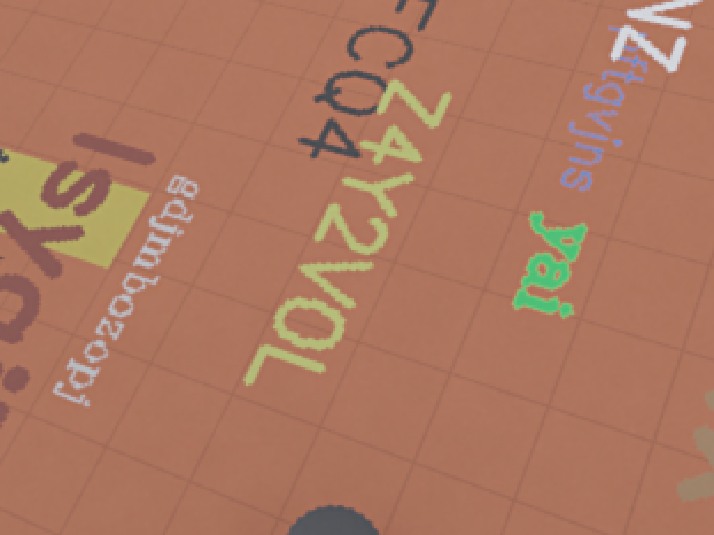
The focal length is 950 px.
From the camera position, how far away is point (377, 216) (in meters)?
0.234

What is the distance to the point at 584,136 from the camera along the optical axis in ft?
0.784

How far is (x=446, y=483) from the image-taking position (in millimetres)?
200

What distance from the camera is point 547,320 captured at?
8.50 inches

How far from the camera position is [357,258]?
9.01 inches

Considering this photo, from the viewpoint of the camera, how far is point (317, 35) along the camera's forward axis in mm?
264

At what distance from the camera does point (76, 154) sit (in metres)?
0.254

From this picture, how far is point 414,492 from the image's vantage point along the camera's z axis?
20.0 cm

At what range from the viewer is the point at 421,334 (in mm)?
217

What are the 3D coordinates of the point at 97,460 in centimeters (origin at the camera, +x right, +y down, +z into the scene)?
(-5.9, 4.4, 21.0)

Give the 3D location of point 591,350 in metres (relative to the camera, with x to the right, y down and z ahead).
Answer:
(0.051, 0.018, 0.211)

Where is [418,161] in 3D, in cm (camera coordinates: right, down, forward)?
(1.5, -2.6, 24.0)
